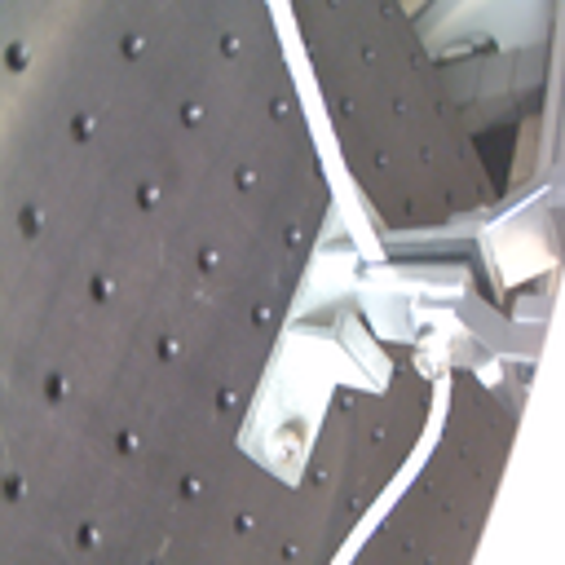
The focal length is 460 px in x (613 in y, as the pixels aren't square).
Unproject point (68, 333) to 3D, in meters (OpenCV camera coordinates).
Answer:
(-0.058, 0.011, 0.119)

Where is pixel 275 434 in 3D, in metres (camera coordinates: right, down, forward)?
(-0.001, 0.039, 0.155)

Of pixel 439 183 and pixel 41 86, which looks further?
pixel 439 183

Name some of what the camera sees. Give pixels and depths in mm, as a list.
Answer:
- fixture [333, 333]: 141 mm

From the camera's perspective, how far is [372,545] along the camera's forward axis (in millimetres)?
194

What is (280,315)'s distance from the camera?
0.161m

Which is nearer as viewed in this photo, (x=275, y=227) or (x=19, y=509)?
(x=19, y=509)

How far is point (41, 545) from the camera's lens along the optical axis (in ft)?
0.369

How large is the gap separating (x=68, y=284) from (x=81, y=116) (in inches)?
1.41

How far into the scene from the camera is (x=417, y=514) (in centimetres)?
21.3

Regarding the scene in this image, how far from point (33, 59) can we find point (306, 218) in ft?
0.331

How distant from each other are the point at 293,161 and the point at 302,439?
75mm

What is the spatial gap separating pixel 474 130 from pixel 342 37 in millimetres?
663

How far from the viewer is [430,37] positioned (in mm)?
1006

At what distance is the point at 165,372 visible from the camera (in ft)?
0.446

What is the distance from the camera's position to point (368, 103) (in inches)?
7.42

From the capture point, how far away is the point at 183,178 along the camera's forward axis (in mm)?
139

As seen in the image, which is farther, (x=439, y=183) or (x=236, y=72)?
(x=439, y=183)
